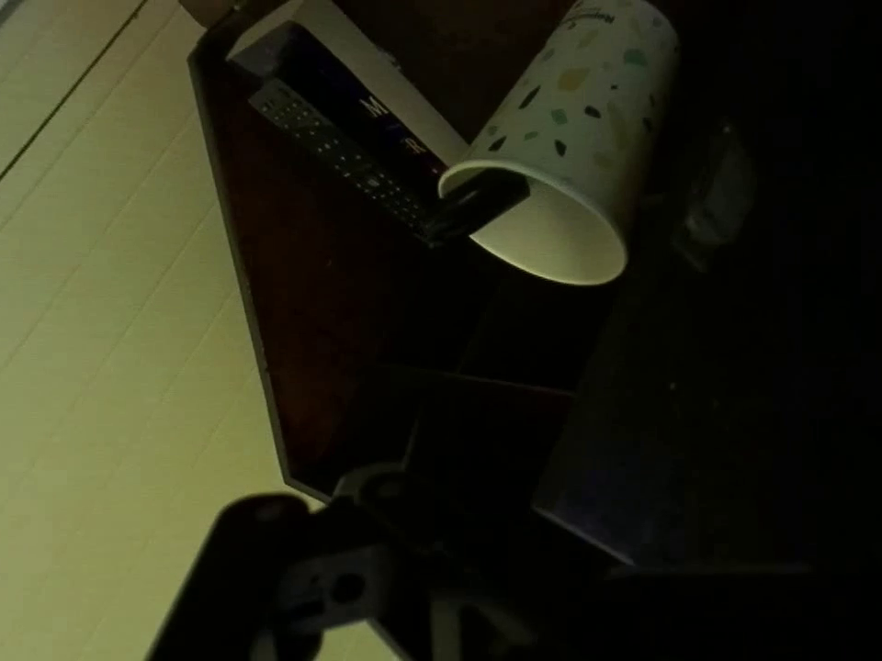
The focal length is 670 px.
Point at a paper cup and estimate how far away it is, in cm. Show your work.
Pixel: (571, 129)
Edge pixels: (495, 114), (650, 154)
Size in pixels = sqrt((650 - 495)^2 + (154 - 114)^2) = 160 px
Physical size: about 6.9 cm
Depth = focal length * physical size / size in pixels = 670 * 6.9 / 160 = 28.9 cm
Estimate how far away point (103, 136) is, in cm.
83.5
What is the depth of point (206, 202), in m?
0.920
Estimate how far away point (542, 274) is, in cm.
33.1
